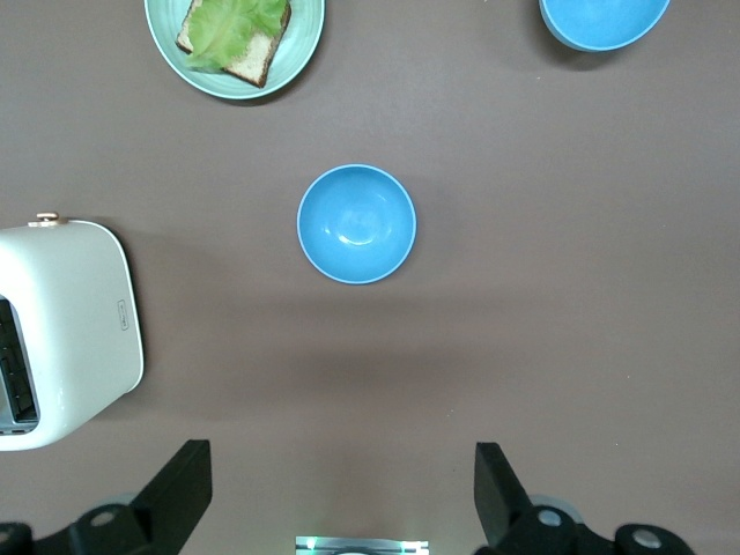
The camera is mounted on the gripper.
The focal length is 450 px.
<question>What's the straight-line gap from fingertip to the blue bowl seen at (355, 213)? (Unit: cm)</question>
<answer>40.5 centimeters away.</answer>
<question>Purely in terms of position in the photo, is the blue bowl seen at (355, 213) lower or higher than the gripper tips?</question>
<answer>In the photo, the blue bowl seen at (355, 213) appears higher than the gripper tips.</answer>
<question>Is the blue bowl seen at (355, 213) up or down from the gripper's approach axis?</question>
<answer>Move up.</answer>
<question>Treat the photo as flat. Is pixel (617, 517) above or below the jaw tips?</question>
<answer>In the photo, pixel (617, 517) is below the jaw tips.</answer>
